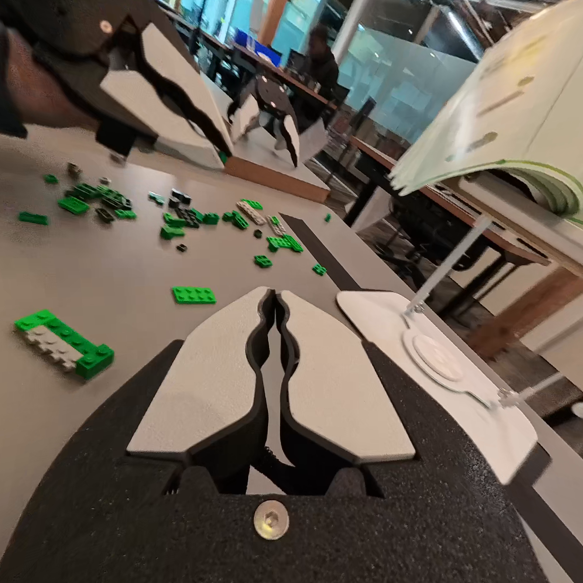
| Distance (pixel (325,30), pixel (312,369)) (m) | 4.290 |
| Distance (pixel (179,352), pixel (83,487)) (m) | 0.040 |
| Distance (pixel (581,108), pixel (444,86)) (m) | 4.787 |
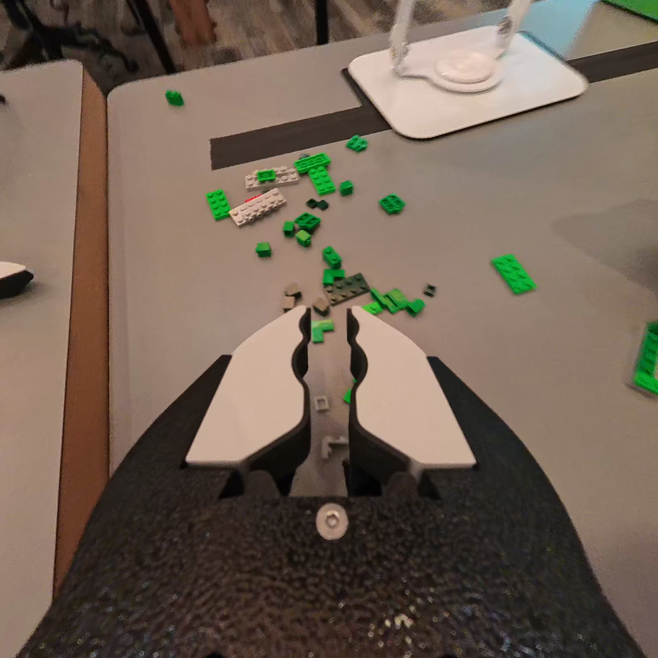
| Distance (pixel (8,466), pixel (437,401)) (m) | 0.206 |
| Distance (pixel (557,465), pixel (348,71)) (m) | 0.438 |
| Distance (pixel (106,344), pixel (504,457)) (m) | 0.236 |
